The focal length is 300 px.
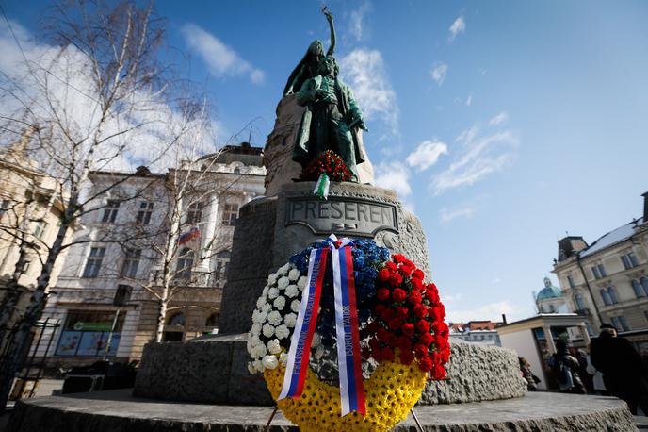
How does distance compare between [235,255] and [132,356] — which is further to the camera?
[132,356]

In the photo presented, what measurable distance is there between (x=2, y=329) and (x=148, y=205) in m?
21.9

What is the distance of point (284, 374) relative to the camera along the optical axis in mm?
1614

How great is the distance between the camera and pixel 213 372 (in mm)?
2814

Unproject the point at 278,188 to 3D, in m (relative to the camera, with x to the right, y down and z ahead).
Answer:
(-0.97, -0.59, 6.36)

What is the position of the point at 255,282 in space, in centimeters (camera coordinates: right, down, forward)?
(-92, 90, 407)

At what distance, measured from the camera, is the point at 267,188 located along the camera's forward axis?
6.90 meters

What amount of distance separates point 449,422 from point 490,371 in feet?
5.37

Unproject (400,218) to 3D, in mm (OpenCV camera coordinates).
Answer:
(1125, 35, 4406)

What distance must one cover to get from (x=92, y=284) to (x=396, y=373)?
26324mm

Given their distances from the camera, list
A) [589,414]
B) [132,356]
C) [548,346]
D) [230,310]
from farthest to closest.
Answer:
1. [132,356]
2. [548,346]
3. [230,310]
4. [589,414]

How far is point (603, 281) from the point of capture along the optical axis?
136 feet

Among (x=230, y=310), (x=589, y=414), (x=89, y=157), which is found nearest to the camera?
(x=589, y=414)

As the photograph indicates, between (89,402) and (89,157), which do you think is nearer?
(89,402)

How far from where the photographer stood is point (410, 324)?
63.6 inches

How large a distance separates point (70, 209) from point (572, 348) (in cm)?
1719

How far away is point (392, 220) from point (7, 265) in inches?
1060

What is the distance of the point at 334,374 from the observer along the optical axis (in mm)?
2566

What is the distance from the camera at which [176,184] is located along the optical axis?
11945 millimetres

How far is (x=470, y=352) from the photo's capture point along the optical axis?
3.13 m

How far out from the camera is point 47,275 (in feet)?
21.3

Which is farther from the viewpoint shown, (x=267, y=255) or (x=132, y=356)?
(x=132, y=356)

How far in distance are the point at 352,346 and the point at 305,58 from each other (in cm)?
743
